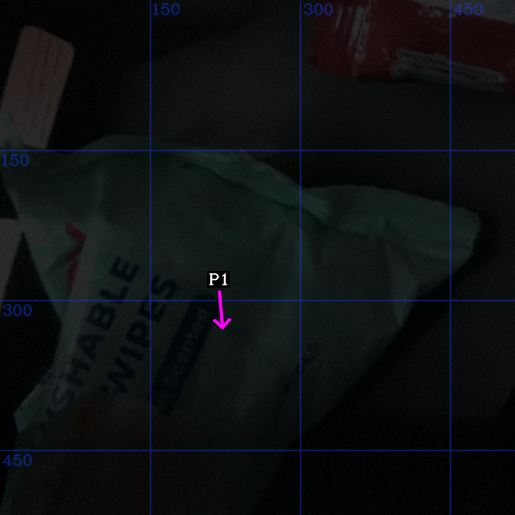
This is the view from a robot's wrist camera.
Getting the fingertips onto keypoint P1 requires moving 0.2 inches left, 1.1 inches up and 0.4 inches back.
